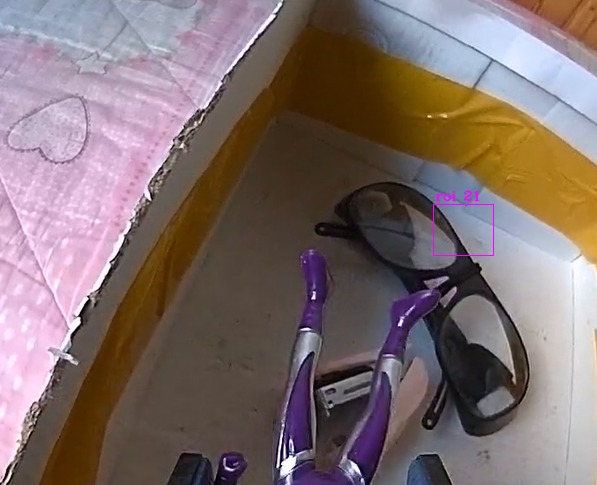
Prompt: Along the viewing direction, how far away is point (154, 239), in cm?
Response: 13.0

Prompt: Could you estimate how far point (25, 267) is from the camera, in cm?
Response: 22.7

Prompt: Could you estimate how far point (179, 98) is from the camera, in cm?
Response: 31.1

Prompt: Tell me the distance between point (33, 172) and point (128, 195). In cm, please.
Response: 5.5

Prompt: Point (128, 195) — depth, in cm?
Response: 26.4

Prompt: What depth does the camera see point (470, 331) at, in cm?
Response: 26.6

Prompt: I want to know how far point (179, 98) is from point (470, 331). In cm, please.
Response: 21.3

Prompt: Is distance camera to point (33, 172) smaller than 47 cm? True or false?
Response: true

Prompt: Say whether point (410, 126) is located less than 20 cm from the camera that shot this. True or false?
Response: false

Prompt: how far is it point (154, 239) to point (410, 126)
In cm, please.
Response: 19.9

